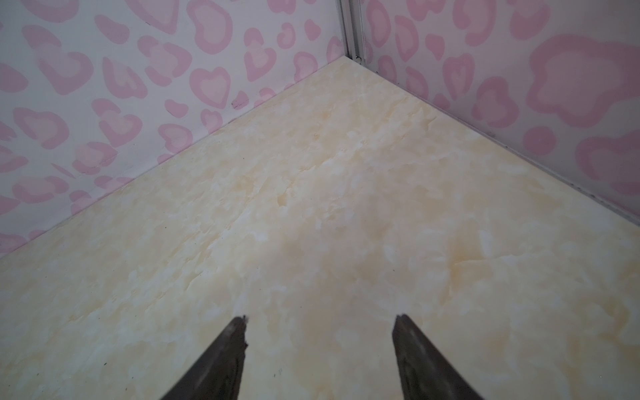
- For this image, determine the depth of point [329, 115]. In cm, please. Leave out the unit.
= 36.8
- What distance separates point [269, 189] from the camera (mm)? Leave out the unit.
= 315
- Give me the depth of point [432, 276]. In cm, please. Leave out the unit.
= 19.8
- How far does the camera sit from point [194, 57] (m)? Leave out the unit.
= 0.393
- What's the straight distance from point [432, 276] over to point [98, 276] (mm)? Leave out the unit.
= 430
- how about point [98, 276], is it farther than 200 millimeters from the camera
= Yep
